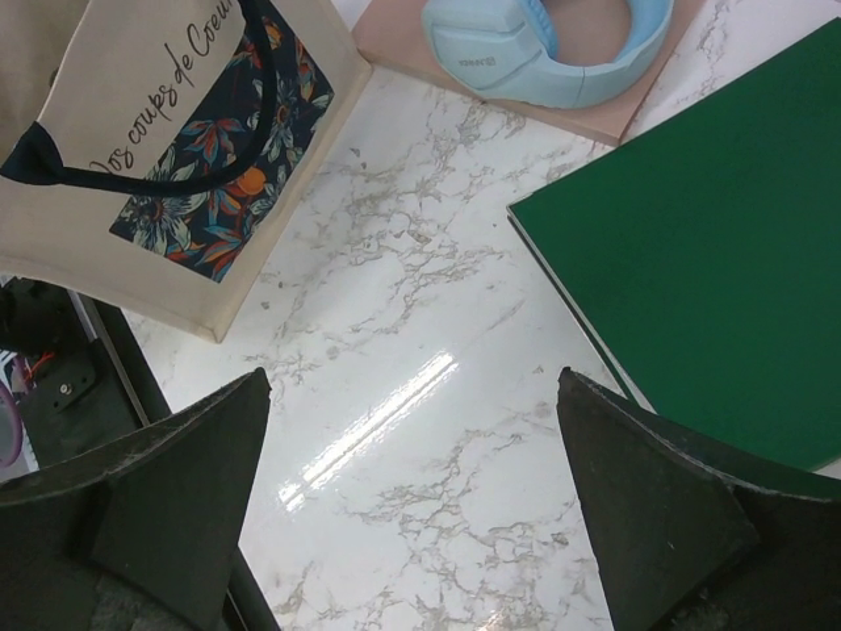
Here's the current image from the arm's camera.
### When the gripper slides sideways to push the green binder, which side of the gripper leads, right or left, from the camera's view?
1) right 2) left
1

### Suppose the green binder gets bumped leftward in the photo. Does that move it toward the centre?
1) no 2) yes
2

